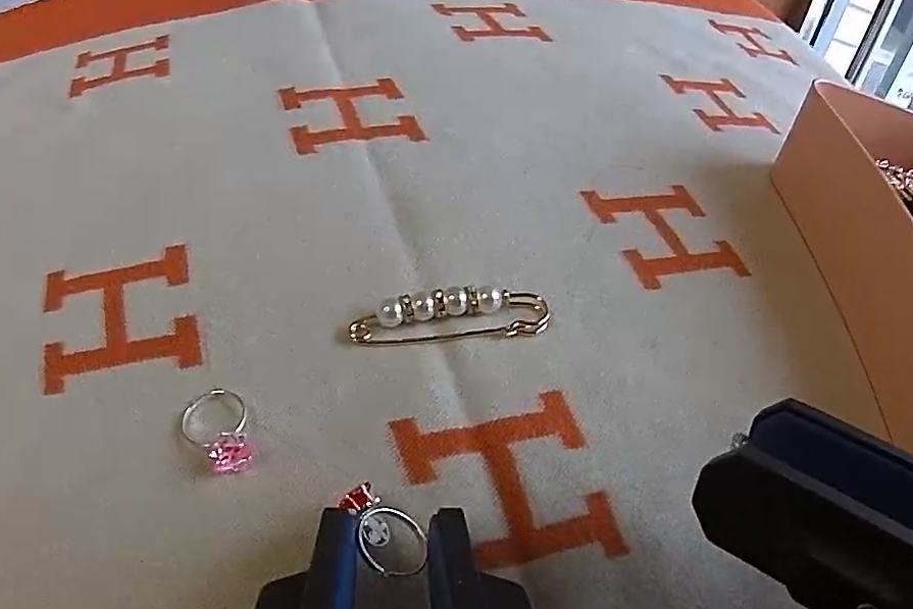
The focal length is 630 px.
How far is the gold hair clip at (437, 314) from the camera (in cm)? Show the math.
True span ~ 5.3 cm
Edges: (355, 320), (547, 308)
Span in pixels = sqrt((547 - 355)**2 + (320 - 308)**2) = 192 px
Depth = focal length * true span / span in pixels = 630 * 5.3 / 192 = 17.4 cm
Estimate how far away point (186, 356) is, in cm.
15.6
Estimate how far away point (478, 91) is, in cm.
22.7
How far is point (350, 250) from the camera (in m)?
0.18
